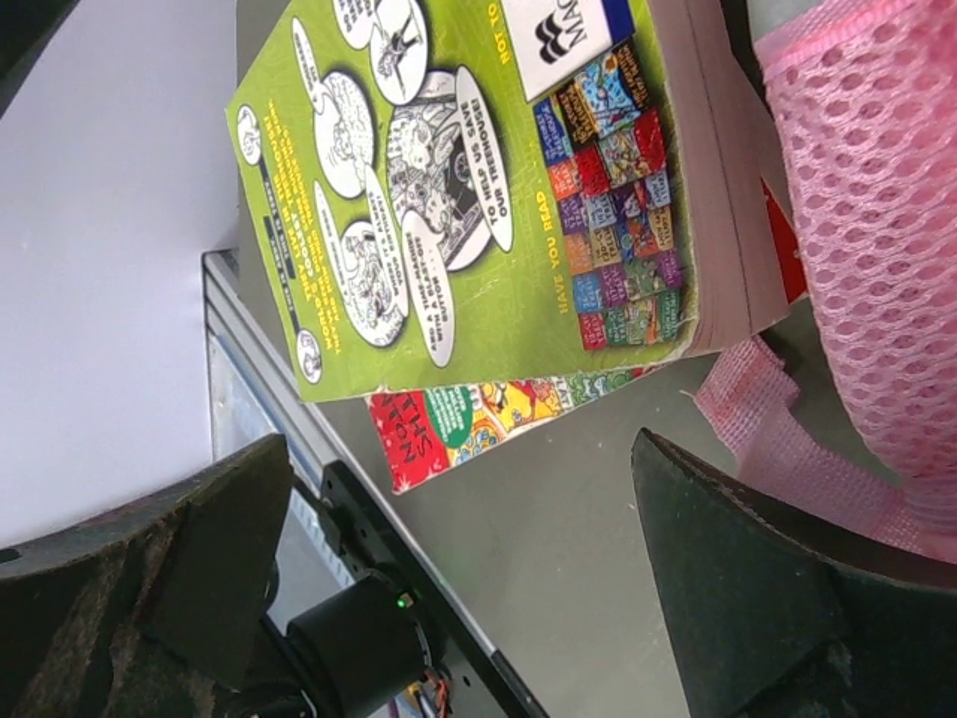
> What's the approach-axis offset to the book seen at (459,231) from the fingertips, in mm? Format: JSON
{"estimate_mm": 38}
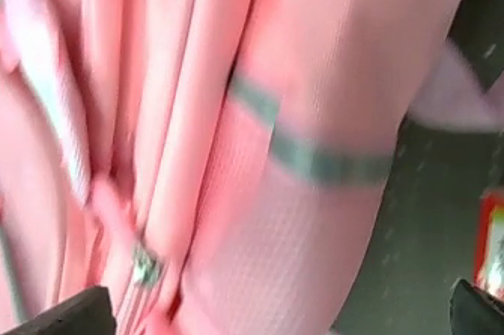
> What's the approach-axis offset to the backpack seen at (194,36) from the fingertips, in mm? Format: JSON
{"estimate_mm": 75}
